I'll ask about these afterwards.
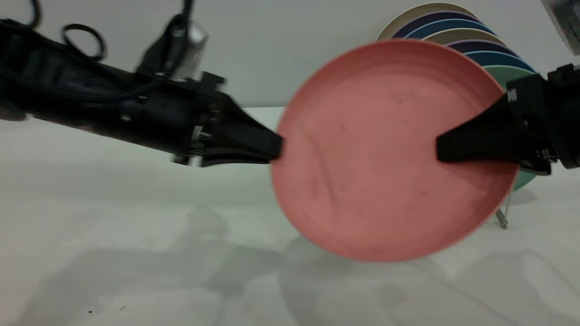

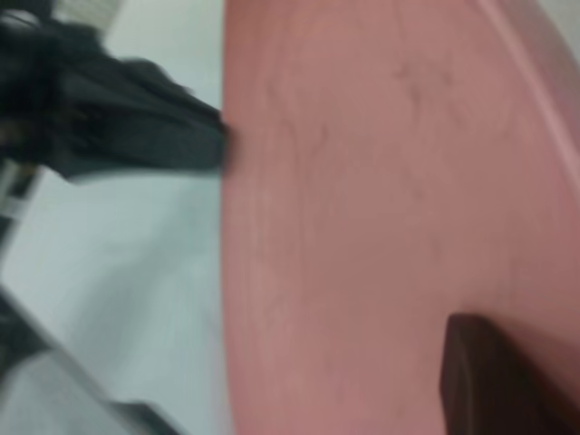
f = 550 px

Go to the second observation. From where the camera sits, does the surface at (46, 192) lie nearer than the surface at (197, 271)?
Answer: no
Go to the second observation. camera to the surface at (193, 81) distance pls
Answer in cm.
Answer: 57.1 centimeters
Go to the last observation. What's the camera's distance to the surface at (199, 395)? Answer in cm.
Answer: 43.2 centimeters
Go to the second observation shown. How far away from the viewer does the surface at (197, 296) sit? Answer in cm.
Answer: 47.3 centimeters
